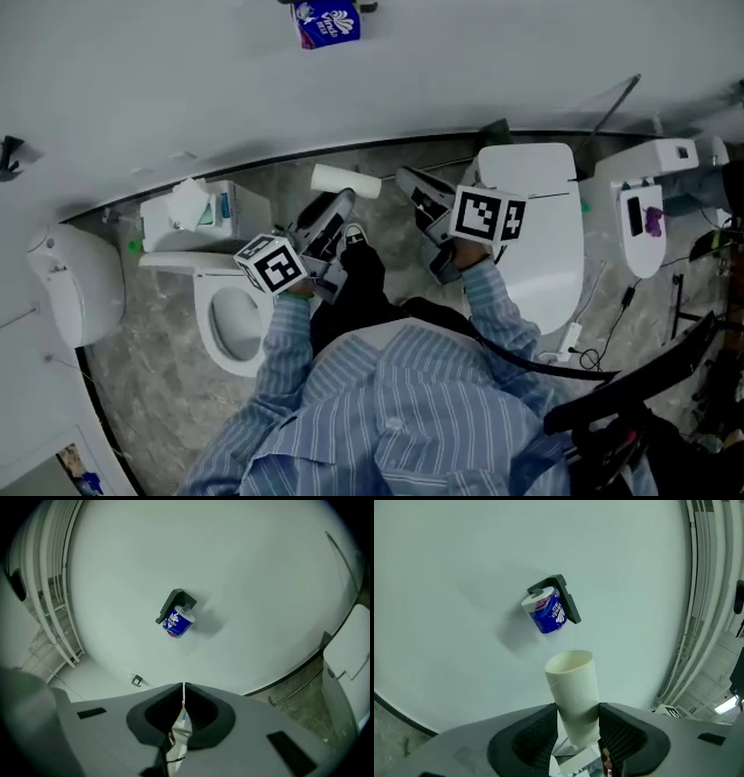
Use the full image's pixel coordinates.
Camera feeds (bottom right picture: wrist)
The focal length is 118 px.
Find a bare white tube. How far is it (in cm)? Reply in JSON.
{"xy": [574, 682], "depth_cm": 8.2}
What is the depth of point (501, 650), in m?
0.40
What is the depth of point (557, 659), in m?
0.10
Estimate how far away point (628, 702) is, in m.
1.51
